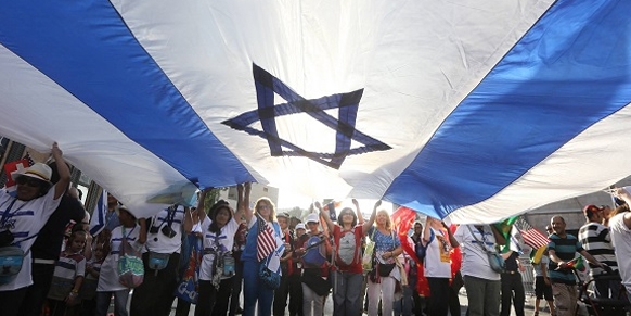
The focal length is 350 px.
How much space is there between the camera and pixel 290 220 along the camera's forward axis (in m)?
8.57

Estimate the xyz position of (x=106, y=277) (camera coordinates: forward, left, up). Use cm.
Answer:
(448, 272, -156)

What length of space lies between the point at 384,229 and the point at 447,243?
1141mm

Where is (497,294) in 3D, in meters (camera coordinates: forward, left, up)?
(4.39, -2.37, -1.78)

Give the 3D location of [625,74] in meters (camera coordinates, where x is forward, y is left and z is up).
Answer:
(1.89, -1.70, 0.46)

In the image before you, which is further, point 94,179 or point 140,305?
point 140,305

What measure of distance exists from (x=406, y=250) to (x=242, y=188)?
388 centimetres

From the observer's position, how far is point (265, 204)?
542 cm

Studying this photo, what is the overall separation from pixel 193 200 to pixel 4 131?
1.78 m

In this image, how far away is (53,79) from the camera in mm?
2326

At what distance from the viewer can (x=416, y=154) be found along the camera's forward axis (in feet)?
8.83

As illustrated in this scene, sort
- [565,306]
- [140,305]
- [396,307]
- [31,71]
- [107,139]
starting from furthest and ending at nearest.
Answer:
[396,307] > [565,306] > [140,305] > [107,139] > [31,71]

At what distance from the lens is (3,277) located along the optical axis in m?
2.58

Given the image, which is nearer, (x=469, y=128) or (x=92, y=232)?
(x=469, y=128)

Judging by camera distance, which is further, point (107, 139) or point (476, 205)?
point (476, 205)

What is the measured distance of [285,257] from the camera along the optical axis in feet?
20.9

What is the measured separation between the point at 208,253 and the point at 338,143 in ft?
10.7

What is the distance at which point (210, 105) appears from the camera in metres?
2.40

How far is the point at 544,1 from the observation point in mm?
1558

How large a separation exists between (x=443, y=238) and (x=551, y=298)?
11.9 feet

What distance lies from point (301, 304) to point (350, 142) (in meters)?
5.13

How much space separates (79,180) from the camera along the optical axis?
12.0 meters

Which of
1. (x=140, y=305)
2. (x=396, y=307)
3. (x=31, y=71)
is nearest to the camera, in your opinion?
(x=31, y=71)
